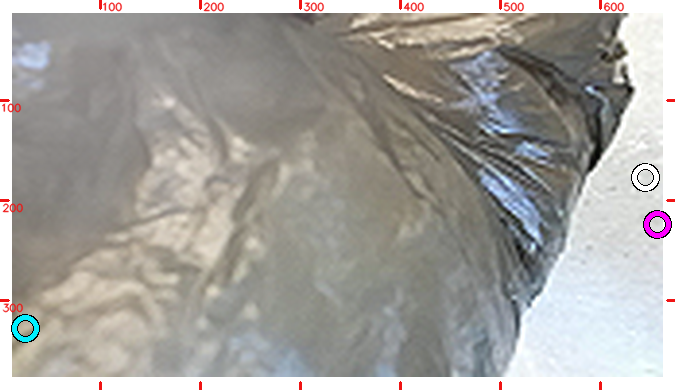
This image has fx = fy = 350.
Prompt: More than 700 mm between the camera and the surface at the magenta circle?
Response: No.

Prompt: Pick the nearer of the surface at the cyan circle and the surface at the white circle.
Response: The surface at the cyan circle.

